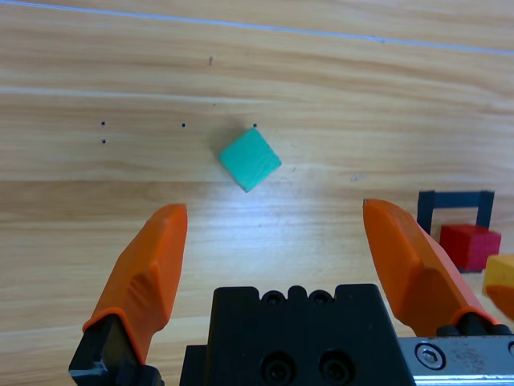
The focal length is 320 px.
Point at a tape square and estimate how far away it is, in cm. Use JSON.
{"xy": [454, 199], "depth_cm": 36.2}
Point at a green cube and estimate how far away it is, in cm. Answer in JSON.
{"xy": [250, 159], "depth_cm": 26.8}
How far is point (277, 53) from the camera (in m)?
0.297
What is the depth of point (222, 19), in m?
0.283
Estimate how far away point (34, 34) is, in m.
0.257
